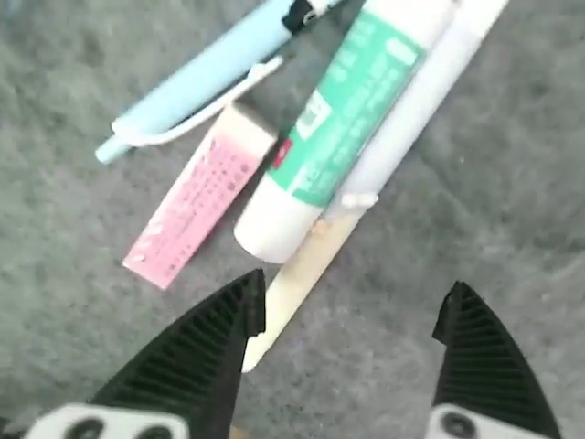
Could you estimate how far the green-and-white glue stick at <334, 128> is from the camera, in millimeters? 110
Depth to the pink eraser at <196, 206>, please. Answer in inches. 4.8
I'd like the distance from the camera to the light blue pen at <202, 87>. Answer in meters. 0.118
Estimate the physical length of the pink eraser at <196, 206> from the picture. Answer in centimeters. 5.9
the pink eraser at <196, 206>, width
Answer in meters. 0.016
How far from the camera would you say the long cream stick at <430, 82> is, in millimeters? 111
